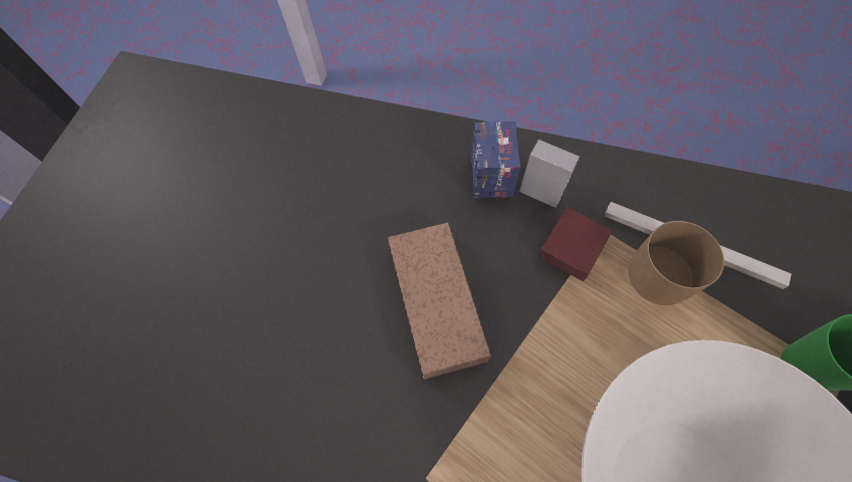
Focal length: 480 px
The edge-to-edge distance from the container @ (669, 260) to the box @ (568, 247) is 3.3 cm.
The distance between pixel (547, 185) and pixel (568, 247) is 7.8 cm.
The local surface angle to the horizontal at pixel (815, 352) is 84 deg.
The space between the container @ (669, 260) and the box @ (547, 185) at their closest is 10.4 cm.
